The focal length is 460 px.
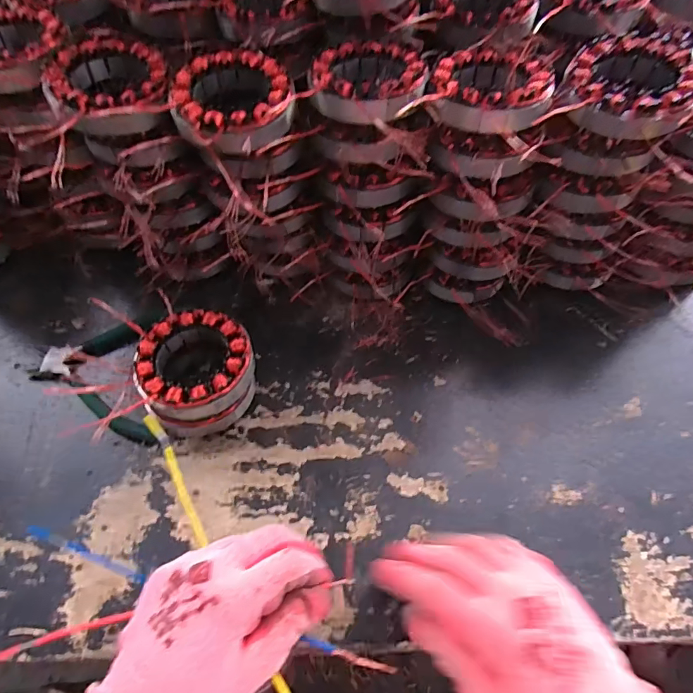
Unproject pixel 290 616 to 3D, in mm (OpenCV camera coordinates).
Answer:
(-31, 151, 258)

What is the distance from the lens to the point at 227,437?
37.7 cm

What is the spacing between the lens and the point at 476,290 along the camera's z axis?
42.8cm

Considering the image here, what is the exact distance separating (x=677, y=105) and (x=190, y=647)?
0.43 metres

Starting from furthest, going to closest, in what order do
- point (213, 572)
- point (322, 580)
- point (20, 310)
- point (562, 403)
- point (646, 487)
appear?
point (20, 310), point (562, 403), point (646, 487), point (322, 580), point (213, 572)

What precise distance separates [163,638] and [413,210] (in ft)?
1.13

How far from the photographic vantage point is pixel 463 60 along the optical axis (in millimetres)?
349

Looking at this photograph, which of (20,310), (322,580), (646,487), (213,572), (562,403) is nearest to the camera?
(213,572)

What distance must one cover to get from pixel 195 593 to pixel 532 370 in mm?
320

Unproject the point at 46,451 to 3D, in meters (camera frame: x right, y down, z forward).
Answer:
(-0.238, 0.083, 0.367)

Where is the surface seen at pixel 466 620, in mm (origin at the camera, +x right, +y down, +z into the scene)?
(62, 142, 240)

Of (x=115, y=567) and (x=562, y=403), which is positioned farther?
(x=562, y=403)

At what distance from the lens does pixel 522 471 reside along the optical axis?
1.178ft

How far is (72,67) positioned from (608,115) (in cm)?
38.0

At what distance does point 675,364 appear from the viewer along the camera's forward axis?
40.9 centimetres

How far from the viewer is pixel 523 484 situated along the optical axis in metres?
0.35

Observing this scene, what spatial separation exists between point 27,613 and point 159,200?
31.1 cm

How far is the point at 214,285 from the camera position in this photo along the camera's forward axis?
1.549ft

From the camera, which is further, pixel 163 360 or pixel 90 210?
pixel 90 210

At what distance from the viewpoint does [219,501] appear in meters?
0.35

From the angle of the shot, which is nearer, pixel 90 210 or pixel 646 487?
pixel 646 487

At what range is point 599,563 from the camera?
1.049 feet

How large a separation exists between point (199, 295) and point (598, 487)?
388mm
